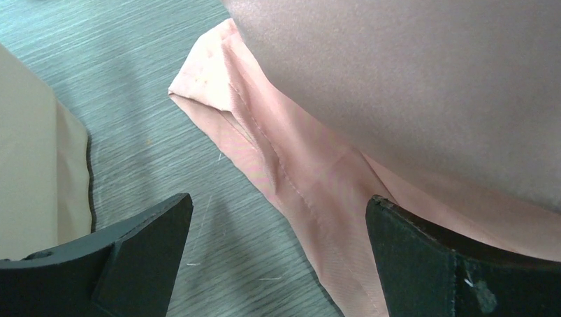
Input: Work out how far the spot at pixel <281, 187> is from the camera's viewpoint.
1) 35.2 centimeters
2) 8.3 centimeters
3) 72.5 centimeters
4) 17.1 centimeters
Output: 4)
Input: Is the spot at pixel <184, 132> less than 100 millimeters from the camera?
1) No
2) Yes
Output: 1)
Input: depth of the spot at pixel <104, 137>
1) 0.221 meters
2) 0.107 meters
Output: 1)
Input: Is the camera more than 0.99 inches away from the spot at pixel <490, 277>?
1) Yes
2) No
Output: 1)
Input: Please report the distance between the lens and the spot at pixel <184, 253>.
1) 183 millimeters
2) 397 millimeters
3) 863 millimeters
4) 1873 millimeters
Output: 1)
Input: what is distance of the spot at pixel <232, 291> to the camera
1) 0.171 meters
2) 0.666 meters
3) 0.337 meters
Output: 1)
